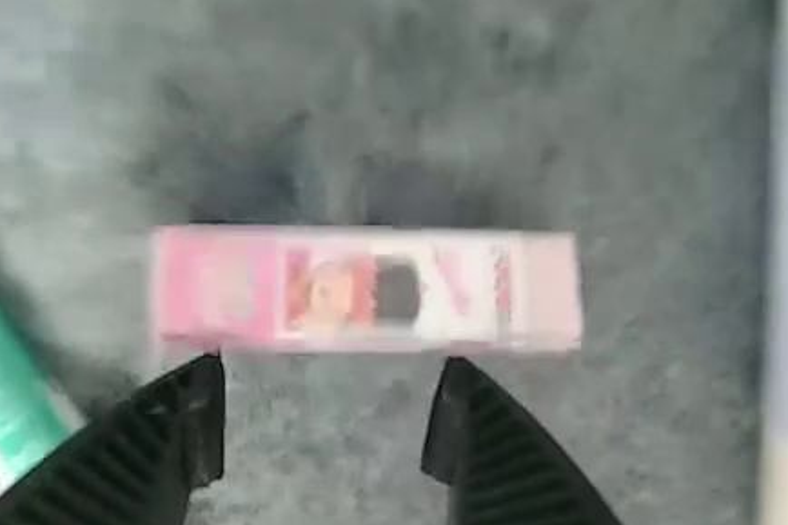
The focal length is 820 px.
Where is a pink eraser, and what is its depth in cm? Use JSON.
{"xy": [278, 289], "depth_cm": 11.3}
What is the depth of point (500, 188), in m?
0.121
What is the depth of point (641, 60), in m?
0.111
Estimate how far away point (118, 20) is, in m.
0.110
